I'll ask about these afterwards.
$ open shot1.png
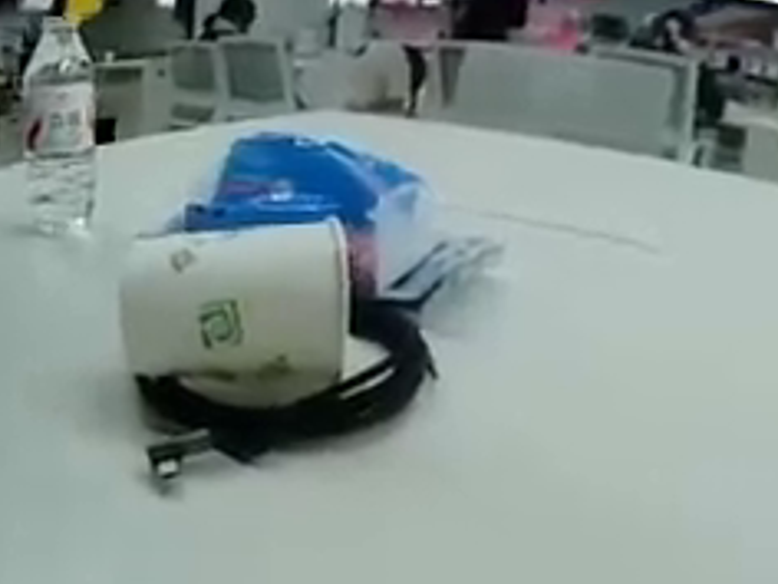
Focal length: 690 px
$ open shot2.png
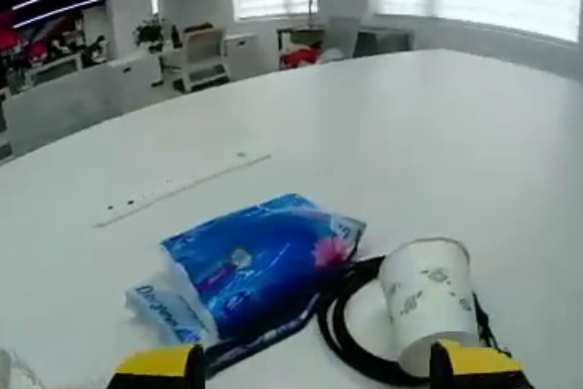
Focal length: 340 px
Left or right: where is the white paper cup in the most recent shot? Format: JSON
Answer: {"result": "right"}
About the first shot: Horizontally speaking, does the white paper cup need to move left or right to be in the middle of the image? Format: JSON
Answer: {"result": "right"}
